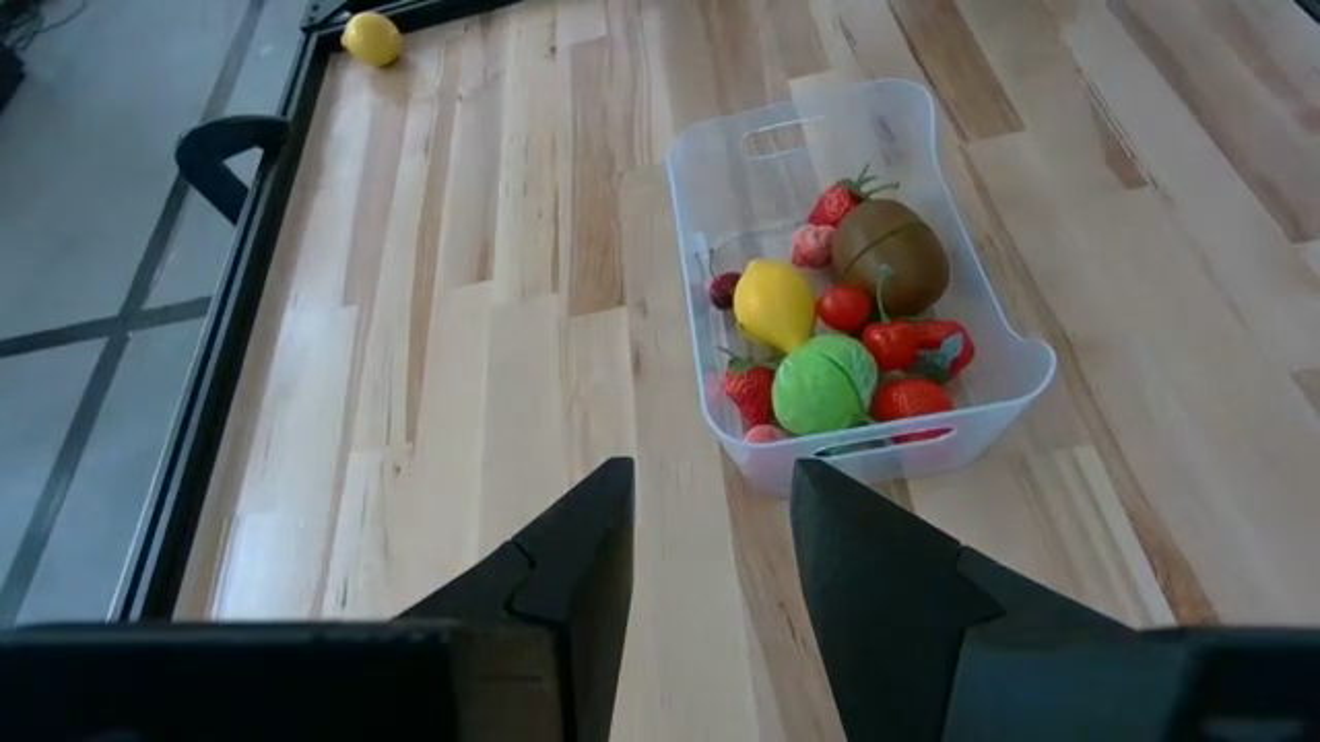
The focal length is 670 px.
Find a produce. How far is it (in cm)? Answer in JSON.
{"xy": [828, 374], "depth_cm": 30.2}
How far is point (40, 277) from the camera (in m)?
1.97
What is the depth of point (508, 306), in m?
0.43
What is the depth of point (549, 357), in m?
0.40
